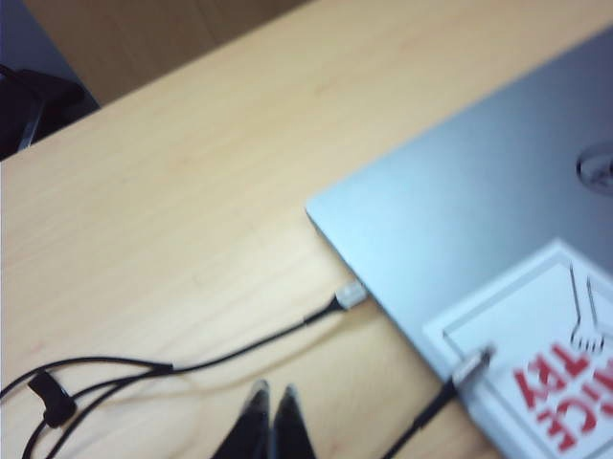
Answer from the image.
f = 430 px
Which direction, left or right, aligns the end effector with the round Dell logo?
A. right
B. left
A. right
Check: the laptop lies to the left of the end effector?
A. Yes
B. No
B. No
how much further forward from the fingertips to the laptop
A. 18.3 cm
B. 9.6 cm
A. 18.3 cm
